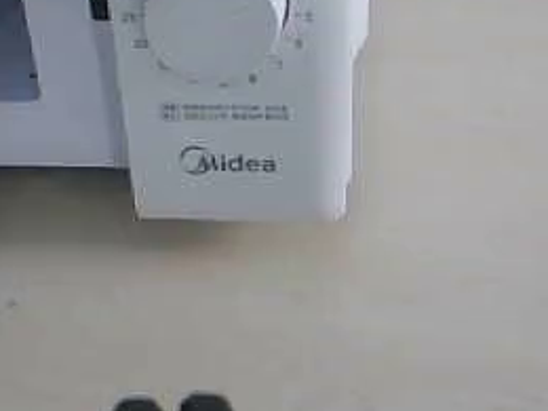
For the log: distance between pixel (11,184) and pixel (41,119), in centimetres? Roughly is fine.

5 centimetres

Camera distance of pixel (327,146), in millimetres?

377 millimetres

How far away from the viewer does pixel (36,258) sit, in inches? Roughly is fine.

16 inches

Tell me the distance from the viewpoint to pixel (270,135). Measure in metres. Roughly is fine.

0.37 metres

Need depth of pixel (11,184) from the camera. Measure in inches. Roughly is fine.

18 inches

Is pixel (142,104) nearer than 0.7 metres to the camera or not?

yes

